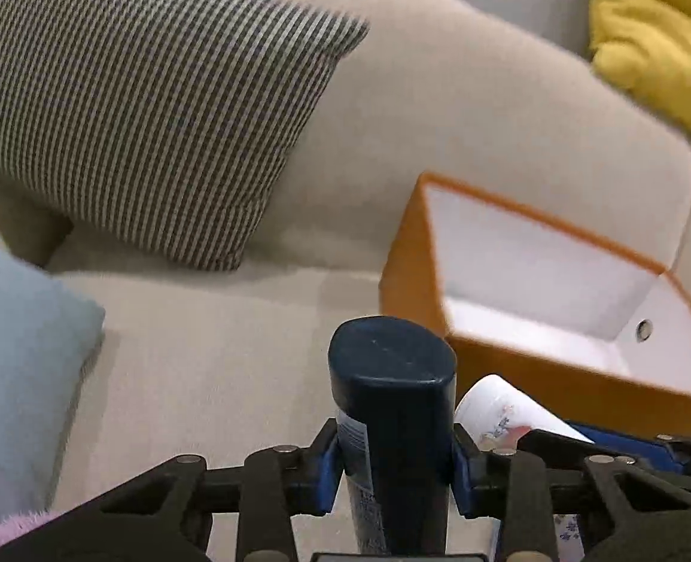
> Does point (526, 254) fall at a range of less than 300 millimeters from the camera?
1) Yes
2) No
2
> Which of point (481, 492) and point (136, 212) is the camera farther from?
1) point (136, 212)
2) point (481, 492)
1
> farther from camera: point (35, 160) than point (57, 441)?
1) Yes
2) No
1
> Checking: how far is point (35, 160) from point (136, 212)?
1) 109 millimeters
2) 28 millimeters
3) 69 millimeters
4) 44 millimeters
1
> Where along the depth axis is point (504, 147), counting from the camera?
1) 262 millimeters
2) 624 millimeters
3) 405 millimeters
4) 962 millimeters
3
